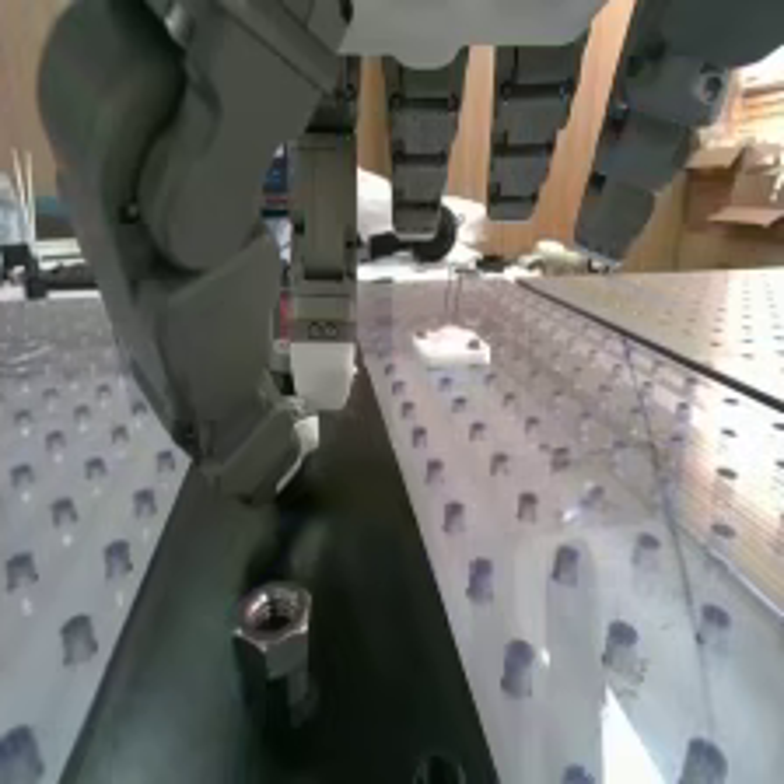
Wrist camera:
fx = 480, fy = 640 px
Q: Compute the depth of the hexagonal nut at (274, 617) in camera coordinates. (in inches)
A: approx. 3.4 inches
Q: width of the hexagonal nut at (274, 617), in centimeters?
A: approx. 1.2 centimeters
